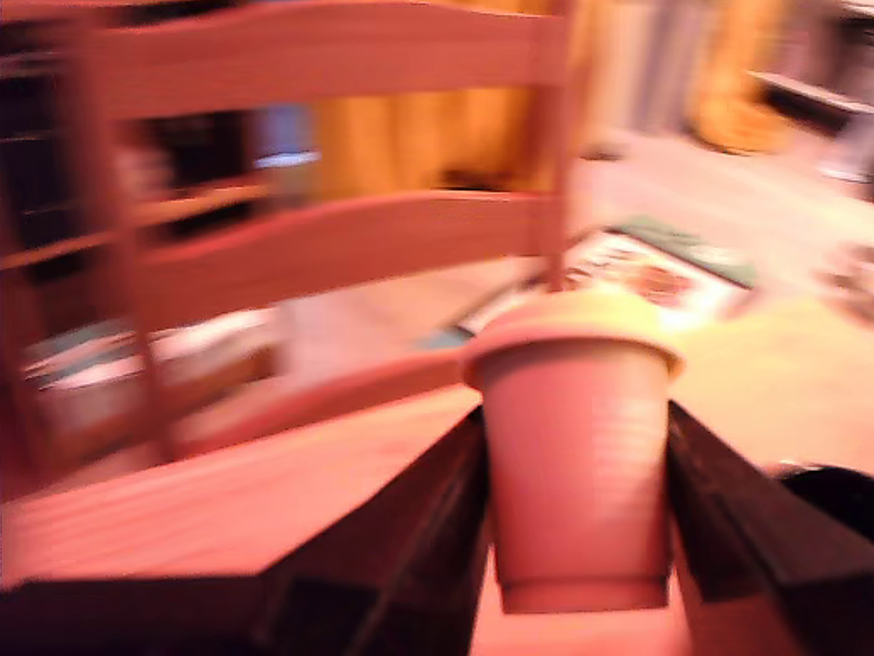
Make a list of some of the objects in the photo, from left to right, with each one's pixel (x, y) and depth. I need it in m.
- wooden shelf: [245, 189]; 1.208 m
- book: [692, 282]; 1.834 m

